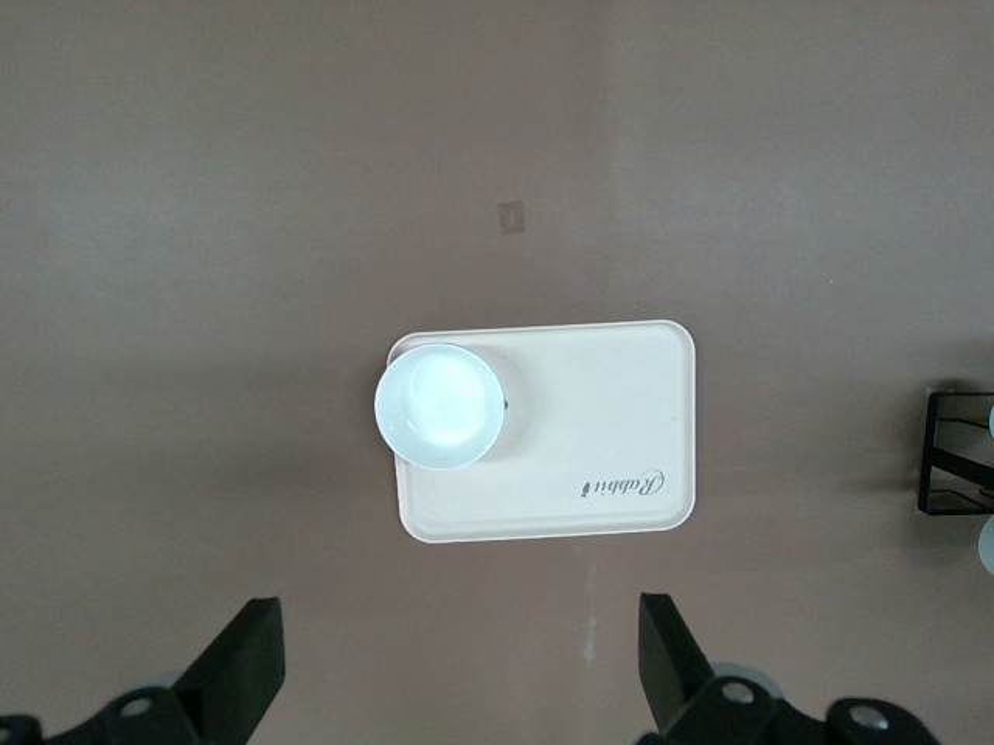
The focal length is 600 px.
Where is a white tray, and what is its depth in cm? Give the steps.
Position in the image: (592, 457)
Opposite edges: (539, 328), (550, 536)
Apparent size = √((550 − 539)² + (536 − 328)²) = 208 px
Actual size ≈ 21.8 cm
Distance from the camera = focal length × actual size ÷ apparent size = 600 × 21.8 ÷ 208 = 62.9 cm
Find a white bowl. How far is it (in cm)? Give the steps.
Position in the image: (440, 396)
Opposite edges: (375, 406), (503, 406)
Apparent size = 503 − 375 = 128 px
Actual size ≈ 12.0 cm
Distance from the camera = focal length × actual size ÷ apparent size = 600 × 12.0 ÷ 128 = 56.2 cm
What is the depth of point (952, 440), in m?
0.621
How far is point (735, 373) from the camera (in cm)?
61.1
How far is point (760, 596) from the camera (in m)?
0.650
